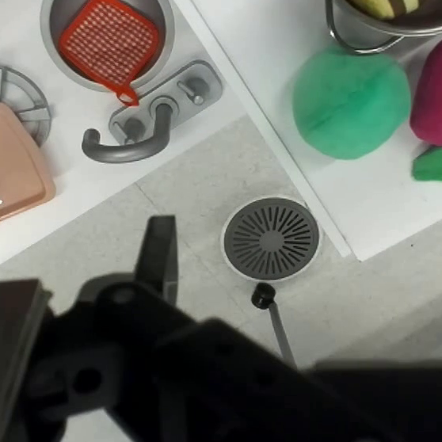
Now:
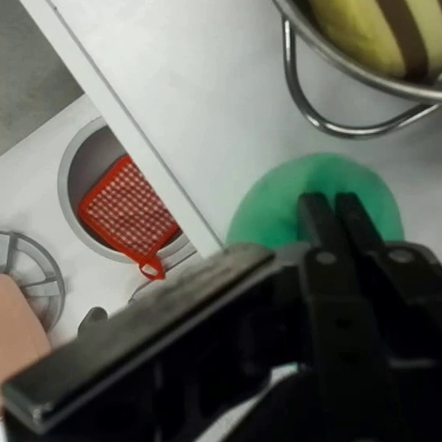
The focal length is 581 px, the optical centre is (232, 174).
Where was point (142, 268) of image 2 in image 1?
[119, 96]
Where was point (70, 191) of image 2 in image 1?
[51, 29]
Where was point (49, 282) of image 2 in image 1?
[39, 108]
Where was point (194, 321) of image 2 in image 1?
on the gripper
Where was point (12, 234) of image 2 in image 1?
[2, 68]
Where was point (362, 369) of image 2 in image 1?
on the gripper
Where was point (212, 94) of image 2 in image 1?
[254, 0]
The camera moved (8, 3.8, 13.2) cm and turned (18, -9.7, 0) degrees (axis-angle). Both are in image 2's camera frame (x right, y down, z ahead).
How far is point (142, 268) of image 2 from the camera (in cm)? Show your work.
In image 1: (119, 96)
Lens distortion: small
Corrected for the turn = (119, 96) rotated by (-18, 9.7, 0) degrees = (219, 280)
Disparity in x = 219 - 142 = 77 px
Pixels from centre = 219 - 232 = -13 px
Depth = (focal length * move right - pixels from centre * move ahead) / disparity = (581 * 8 - (-13) * 13.2) / 77 = (4648 - (-171.6)) / 77 = 4819.6 / 77 = 62.6 cm
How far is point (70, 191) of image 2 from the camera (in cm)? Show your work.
In image 1: (51, 29)
Lens distortion: small
Corrected for the turn = (51, 29) rotated by (-18, 9.7, 0) degrees = (158, 217)
Disparity in x = 158 - 70 = 88 px
Pixels from centre = 158 - 232 = -74 px
Depth = (focal length * move right - pixels from centre * move ahead) / disparity = (581 * 8 - (-74) * 13.2) / 88 = (4648 - (-976.8)) / 88 = 5624.8 / 88 = 63.9 cm
